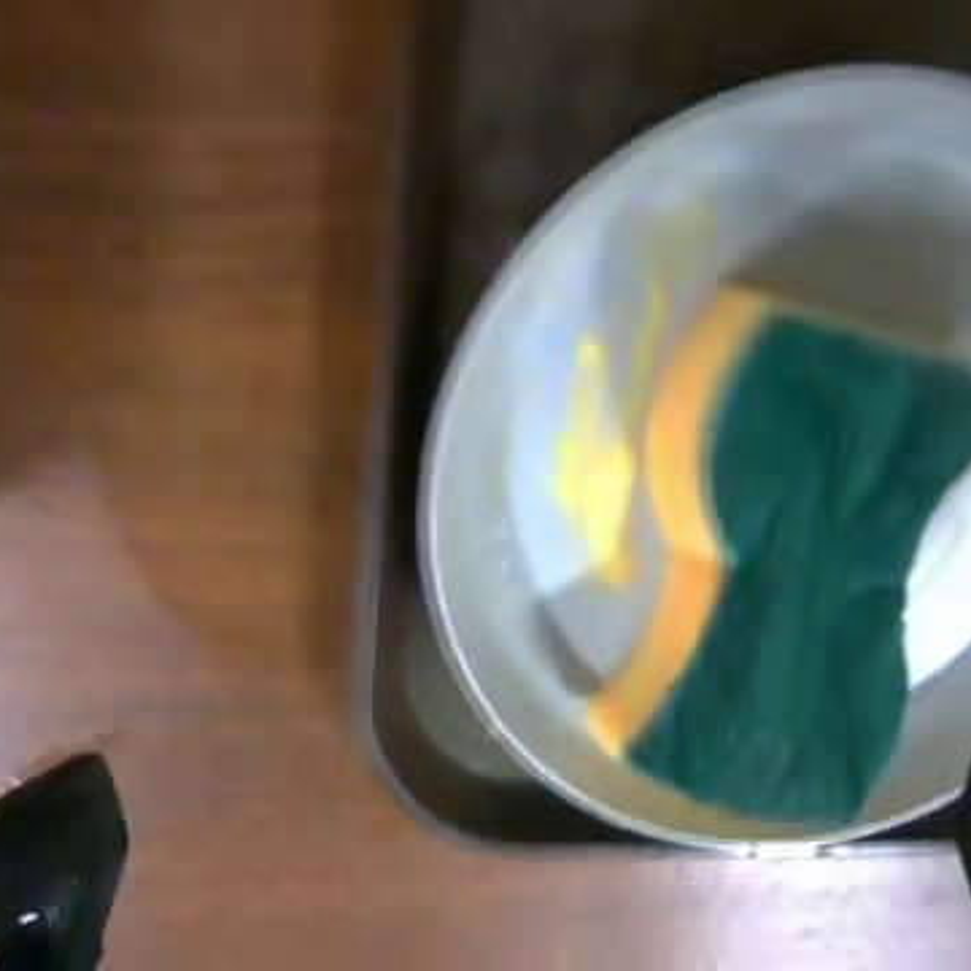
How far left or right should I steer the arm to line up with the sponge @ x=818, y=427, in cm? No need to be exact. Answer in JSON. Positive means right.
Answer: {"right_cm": 6}
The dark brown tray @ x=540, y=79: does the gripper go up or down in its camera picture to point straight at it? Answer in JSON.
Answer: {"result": "up"}
